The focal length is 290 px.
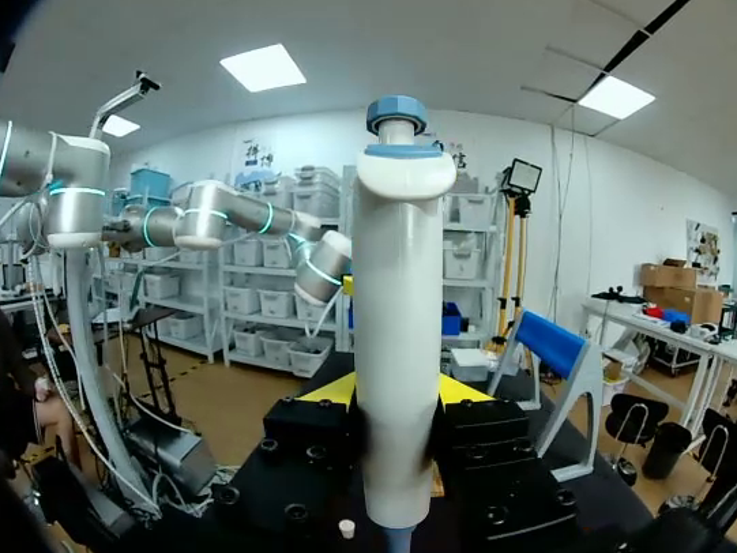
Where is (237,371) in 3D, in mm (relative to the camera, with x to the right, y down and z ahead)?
(-1232, 873, 2380)

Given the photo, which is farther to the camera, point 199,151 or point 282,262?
point 199,151

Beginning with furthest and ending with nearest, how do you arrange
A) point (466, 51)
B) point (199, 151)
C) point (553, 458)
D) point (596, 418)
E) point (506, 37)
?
point (199, 151) > point (466, 51) > point (506, 37) > point (553, 458) > point (596, 418)

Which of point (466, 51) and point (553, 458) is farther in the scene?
point (466, 51)

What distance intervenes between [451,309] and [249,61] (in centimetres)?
271.6

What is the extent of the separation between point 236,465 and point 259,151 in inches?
114.72

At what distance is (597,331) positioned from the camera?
7.731 feet

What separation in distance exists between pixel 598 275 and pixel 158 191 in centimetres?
532.8

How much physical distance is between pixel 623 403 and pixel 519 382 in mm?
696

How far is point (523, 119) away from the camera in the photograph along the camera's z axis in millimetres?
2354

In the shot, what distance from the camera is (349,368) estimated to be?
92.2cm

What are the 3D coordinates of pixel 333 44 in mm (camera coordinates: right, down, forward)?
(-313, -1688, 1588)

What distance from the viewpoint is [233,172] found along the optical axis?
287.2 cm

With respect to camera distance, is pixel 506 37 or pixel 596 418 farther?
pixel 506 37

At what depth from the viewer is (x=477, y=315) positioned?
2564 millimetres

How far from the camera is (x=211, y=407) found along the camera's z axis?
1.711 meters

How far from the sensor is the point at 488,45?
1.394 metres

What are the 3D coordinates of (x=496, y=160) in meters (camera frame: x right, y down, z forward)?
(1.238, -1.152, 2.459)

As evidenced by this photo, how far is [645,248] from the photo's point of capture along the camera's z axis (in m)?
2.227

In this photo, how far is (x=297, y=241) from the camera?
0.937 metres

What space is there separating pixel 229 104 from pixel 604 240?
4309 millimetres

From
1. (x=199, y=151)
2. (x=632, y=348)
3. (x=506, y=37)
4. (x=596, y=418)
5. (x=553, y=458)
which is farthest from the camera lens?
(x=199, y=151)

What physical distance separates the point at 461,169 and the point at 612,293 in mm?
1858
